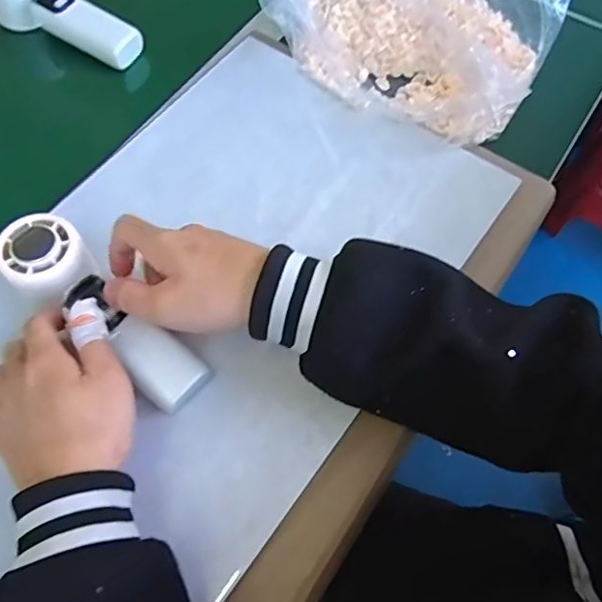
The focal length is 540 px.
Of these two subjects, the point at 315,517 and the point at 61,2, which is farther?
the point at 61,2

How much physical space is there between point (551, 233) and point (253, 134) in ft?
3.437

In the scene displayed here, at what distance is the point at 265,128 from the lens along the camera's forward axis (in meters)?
0.503

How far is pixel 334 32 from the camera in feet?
1.752

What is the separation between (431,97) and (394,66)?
0.056m

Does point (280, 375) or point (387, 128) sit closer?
point (280, 375)

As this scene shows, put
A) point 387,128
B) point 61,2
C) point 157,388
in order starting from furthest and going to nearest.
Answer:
point 61,2 → point 387,128 → point 157,388

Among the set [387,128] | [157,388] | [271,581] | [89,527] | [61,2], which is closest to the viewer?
[89,527]

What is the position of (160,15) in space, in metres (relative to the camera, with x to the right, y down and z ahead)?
(-0.236, -0.476, 0.969)

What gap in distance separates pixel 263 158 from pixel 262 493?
11.22 inches

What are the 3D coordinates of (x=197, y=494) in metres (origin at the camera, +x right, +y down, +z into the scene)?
(-0.068, 0.127, 0.346)

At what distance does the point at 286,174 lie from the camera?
0.479 metres

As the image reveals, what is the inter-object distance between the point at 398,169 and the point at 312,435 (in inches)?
9.66

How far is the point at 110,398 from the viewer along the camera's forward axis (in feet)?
1.010

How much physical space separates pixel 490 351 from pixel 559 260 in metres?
1.179

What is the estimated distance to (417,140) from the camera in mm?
491

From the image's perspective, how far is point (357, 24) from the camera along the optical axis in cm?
54.5

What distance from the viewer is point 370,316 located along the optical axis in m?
0.308

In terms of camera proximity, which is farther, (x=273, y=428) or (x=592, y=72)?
(x=592, y=72)

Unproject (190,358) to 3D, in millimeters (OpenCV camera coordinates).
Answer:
(-76, 41, 374)

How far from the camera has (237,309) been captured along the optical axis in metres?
0.328

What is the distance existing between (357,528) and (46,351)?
0.771ft

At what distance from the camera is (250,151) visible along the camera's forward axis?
49.2 cm
